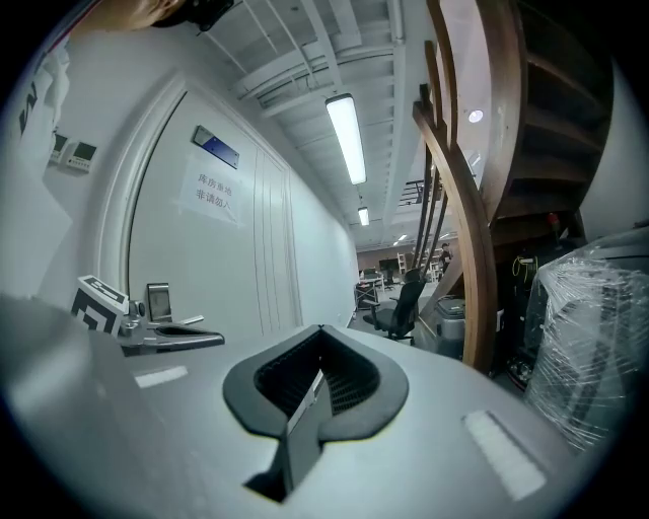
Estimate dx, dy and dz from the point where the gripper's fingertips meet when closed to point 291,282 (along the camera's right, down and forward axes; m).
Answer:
(-0.227, 0.147, 0.973)

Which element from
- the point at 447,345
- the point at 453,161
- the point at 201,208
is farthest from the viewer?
the point at 447,345

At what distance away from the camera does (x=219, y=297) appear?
552 mm

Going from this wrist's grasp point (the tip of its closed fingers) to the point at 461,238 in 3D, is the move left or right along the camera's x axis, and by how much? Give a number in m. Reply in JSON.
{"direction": "right", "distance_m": 0.778}

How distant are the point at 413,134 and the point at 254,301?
5.827 feet

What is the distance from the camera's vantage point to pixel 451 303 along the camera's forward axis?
98.9cm

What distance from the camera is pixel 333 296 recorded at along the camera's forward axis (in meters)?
1.921

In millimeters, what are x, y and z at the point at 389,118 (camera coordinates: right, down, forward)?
(610, -1268, 1076)

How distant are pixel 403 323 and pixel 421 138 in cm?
185.3

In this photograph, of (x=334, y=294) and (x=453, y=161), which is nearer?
(x=453, y=161)

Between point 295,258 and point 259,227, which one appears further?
point 295,258

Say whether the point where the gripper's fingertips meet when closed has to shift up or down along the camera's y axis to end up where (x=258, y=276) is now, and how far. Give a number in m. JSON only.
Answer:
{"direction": "down", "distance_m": 0.064}

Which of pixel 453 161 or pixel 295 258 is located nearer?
pixel 453 161

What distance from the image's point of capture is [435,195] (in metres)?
1.054

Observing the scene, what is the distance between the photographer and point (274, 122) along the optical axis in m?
1.038

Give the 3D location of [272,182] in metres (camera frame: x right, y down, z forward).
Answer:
(-0.364, -0.505, 0.992)

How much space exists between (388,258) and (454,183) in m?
3.226

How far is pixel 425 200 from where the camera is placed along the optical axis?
50.09 inches

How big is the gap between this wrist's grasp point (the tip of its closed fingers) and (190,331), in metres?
0.172

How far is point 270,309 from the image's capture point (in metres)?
0.836

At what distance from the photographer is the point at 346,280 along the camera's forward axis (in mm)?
2728

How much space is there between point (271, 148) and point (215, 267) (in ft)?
3.014

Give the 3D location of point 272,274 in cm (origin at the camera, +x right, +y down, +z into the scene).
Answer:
(-31.4, 11.9, 89.9)

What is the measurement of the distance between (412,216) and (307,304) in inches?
117.63

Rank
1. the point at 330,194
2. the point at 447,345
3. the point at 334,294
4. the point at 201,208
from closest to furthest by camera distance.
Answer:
the point at 201,208
the point at 447,345
the point at 334,294
the point at 330,194

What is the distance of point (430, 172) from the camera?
105.2 cm

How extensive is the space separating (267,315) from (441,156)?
138.7 centimetres
